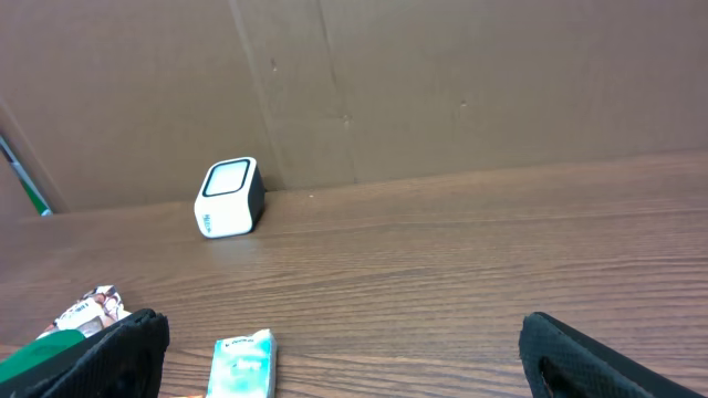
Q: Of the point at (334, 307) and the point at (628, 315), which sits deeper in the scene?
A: the point at (334, 307)
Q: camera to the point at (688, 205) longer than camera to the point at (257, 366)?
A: yes
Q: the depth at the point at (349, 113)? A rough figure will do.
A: about 0.60 m
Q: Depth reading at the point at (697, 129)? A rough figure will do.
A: about 0.49 m
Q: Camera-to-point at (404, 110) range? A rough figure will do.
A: about 0.57 m
